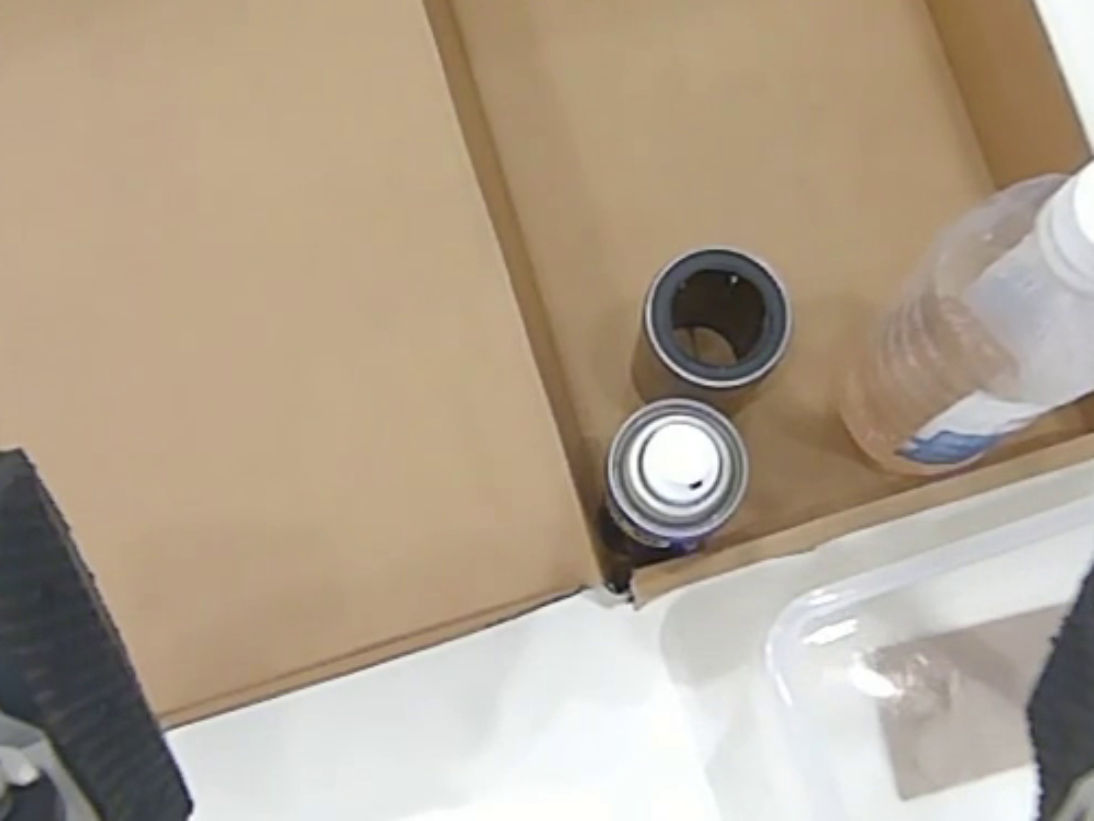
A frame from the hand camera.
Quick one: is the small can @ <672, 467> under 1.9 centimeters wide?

no

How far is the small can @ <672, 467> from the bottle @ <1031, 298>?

11 centimeters

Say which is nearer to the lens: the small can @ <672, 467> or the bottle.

the bottle

